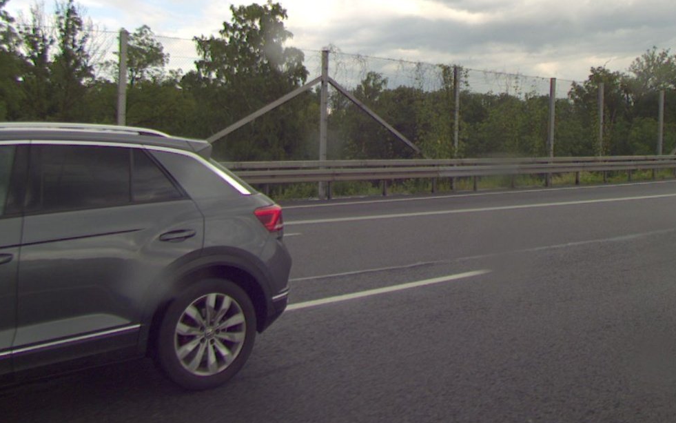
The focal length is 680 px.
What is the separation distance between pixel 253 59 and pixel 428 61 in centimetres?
3404

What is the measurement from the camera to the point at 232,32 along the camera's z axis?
5496cm

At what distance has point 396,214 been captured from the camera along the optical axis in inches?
524

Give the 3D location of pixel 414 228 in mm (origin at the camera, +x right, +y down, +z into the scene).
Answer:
(1275, 259, 11366)

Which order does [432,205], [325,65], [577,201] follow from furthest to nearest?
[325,65] > [577,201] > [432,205]

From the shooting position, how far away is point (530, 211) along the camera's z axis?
14.0 metres

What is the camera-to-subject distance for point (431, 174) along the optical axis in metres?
20.7

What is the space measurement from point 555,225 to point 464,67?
13.3 metres

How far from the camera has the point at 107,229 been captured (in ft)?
12.5

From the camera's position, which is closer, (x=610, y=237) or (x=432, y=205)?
(x=610, y=237)

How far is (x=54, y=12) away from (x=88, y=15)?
10.0 feet

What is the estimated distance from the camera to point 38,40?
6787 centimetres

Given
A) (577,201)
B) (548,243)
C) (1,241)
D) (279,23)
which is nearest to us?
(1,241)

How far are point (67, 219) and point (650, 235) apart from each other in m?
9.45

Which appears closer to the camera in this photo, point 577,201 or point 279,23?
point 577,201

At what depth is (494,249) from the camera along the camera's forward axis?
9071mm

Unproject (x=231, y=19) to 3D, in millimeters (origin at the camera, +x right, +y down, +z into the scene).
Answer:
(-9067, -15727, 57484)

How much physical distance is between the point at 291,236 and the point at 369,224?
1970mm

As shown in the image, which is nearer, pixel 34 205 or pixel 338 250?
pixel 34 205

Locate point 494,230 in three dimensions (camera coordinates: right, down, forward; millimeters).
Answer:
(2586, 289, 11235)

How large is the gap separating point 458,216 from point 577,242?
3574mm

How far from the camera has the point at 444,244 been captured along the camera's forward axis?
9756 mm

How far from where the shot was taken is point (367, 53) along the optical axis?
69.5 ft
